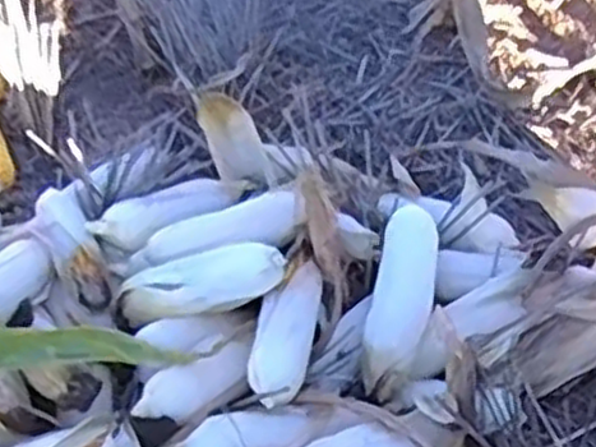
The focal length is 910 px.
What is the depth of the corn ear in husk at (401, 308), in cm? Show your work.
Edge pixels: (414, 203), (374, 393)
Physical size: about 21.4 cm
Size in pixels = sqrt((414 - 374)^2 + (393 - 203)^2) = 194 px
Depth = focal length * physical size / size in pixels = 910 * 21.4 / 194 = 100.4 cm
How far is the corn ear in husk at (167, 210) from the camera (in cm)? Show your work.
Edge pixels: (108, 245), (242, 181)
Physical size: about 17.6 cm
Size in pixels = sqrt((242 - 108)^2 + (245 - 181)^2) = 148 px
Depth = focal length * physical size / size in pixels = 910 * 17.6 / 148 = 108.2 cm
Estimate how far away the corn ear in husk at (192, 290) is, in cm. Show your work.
Edge pixels: (120, 307), (286, 261)
Physical size: about 18.3 cm
Size in pixels = sqrt((286 - 120)^2 + (307 - 261)^2) = 172 px
Depth = focal length * physical size / size in pixels = 910 * 18.3 / 172 = 96.8 cm
